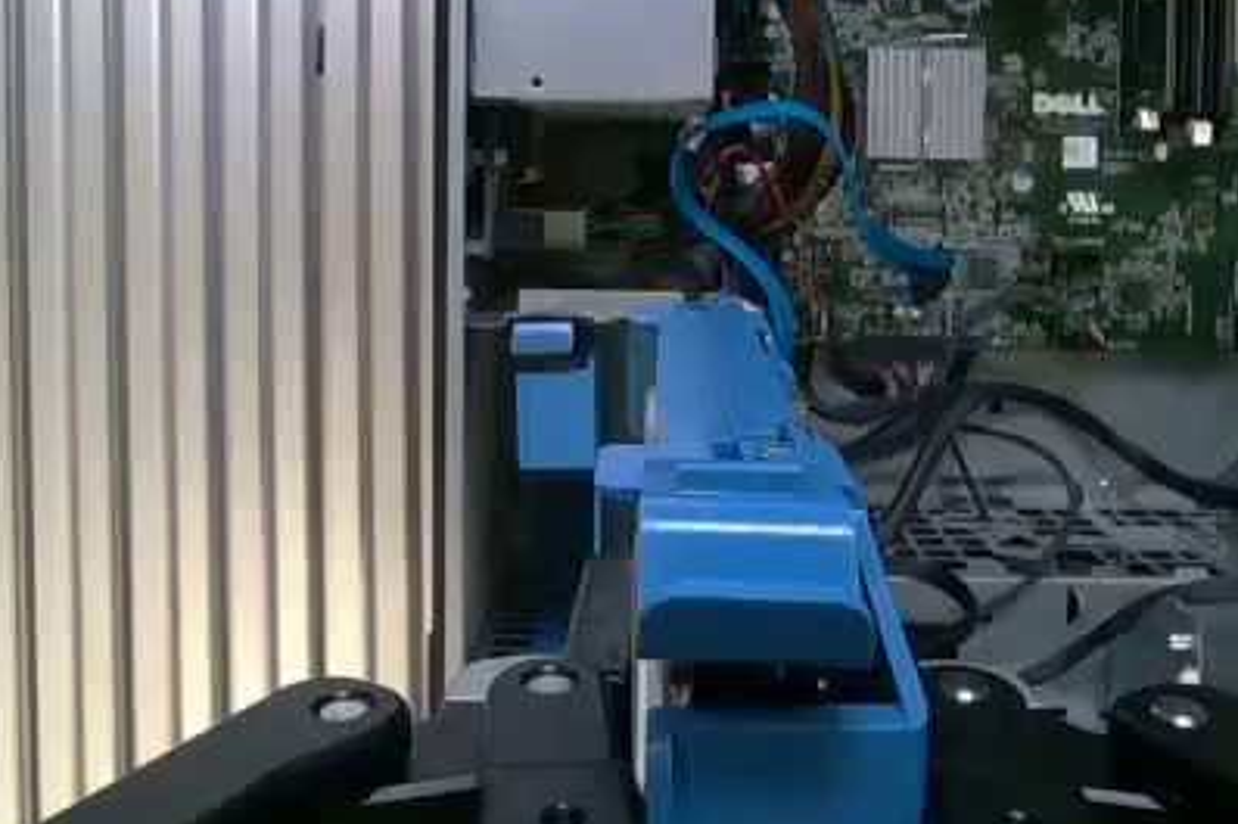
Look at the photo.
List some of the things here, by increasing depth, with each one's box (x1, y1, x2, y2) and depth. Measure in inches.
1. black cable: [896, 560, 983, 659]; 15.1 in
2. black cable: [799, 348, 915, 426]; 18.1 in
3. black cable: [840, 389, 942, 463]; 18.3 in

